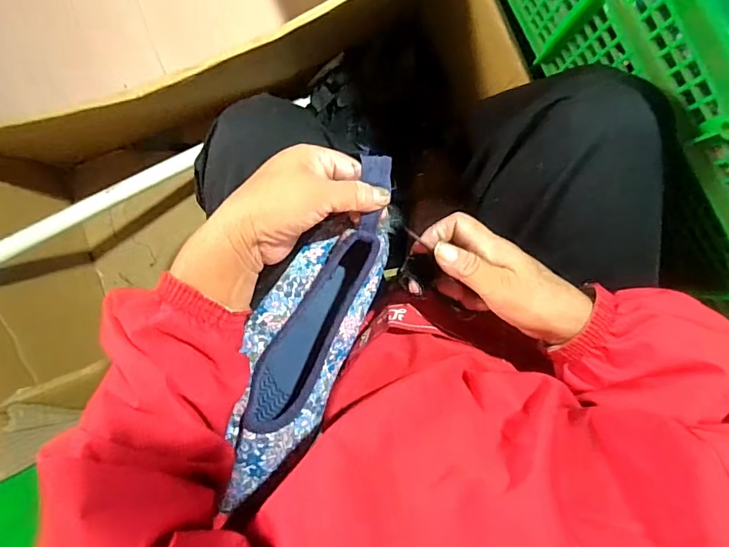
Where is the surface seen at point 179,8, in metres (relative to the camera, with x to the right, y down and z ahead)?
(-0.341, -0.489, 0.862)

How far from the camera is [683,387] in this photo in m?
0.328

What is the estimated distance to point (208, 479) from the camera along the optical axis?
327 mm

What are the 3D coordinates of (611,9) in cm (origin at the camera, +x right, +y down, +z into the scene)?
(22.2, -23.6, 41.8)

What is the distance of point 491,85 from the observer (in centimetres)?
60.4

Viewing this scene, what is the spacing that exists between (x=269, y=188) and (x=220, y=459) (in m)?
0.194

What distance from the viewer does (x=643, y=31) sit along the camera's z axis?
1.316 ft

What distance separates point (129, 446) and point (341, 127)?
609mm

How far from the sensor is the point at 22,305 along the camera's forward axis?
2.219 ft

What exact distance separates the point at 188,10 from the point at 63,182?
0.388m

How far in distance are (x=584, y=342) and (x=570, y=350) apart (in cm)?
1.3

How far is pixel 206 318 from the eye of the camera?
1.046 ft

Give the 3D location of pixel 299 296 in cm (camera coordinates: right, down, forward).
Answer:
(-5.2, 1.9, 37.4)

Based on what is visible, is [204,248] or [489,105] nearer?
[204,248]

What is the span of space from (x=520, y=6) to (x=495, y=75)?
79 millimetres

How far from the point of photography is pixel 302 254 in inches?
15.46

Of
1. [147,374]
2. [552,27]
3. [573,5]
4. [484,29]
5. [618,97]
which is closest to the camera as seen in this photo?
[147,374]

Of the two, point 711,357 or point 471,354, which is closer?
point 711,357

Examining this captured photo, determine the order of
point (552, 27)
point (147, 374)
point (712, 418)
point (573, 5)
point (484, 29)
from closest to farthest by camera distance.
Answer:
point (147, 374) < point (712, 418) < point (573, 5) < point (552, 27) < point (484, 29)

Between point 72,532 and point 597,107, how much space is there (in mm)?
465

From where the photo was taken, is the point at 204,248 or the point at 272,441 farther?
the point at 272,441

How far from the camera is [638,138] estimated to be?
14.88 inches

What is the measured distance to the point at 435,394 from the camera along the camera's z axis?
376 millimetres
